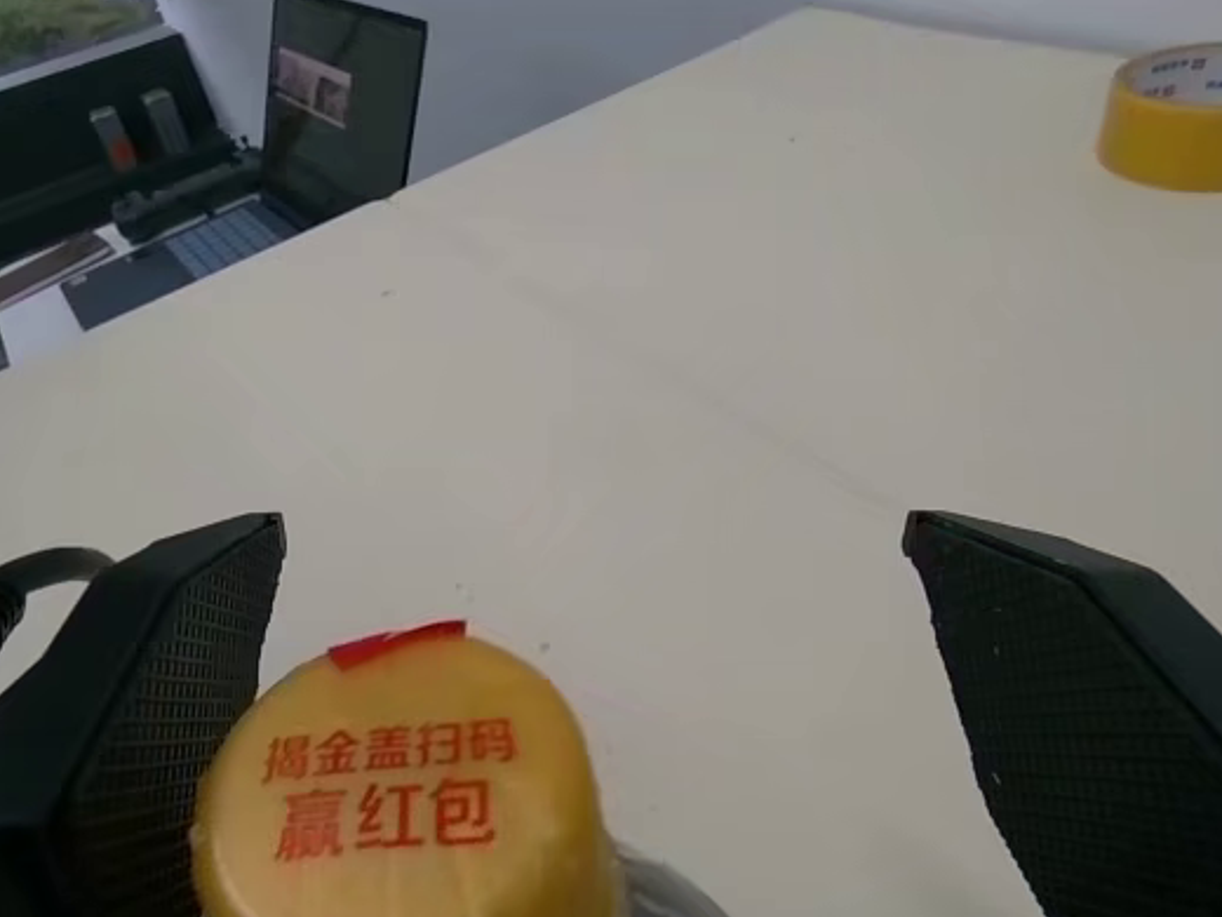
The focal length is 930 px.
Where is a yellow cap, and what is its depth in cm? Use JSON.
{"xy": [405, 859], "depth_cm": 6.1}
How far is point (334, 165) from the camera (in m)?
0.917
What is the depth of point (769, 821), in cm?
23.4
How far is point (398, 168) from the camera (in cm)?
83.6
